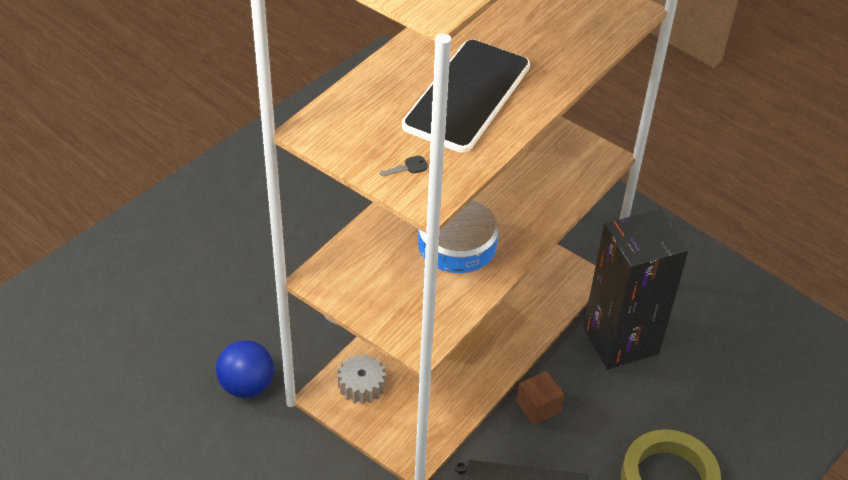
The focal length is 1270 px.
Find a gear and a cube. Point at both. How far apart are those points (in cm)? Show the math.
Gear: pixel (361, 379), depth ≈ 147.0 cm
Cube: pixel (540, 398), depth ≈ 145.1 cm
Offset across the image ≈ 20.7 cm
Depth offset = 147.0 - 145.1 = 1.9 cm
Straight-line distance = sqrt(offset across the image^2 + depth offset^2) = sqrt(20.7^2 + 1.9^2) = 20.8 cm
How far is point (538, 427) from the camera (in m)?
1.47
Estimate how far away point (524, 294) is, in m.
1.59
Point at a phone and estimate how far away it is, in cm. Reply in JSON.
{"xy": [470, 94], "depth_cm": 119.4}
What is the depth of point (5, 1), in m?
3.43
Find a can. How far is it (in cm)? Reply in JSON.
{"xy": [466, 240], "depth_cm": 131.9}
